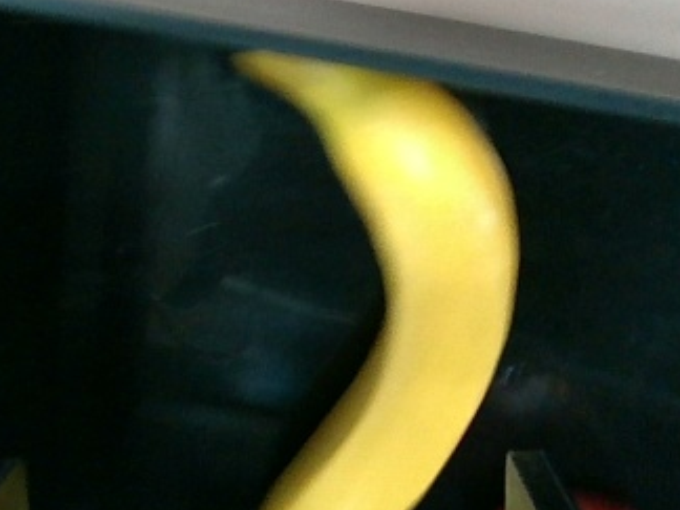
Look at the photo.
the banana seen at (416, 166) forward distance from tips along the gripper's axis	31 mm.
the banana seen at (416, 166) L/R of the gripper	Right.
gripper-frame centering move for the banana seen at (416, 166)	32 mm to the right and 60 mm up.
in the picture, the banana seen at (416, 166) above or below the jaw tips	Above.
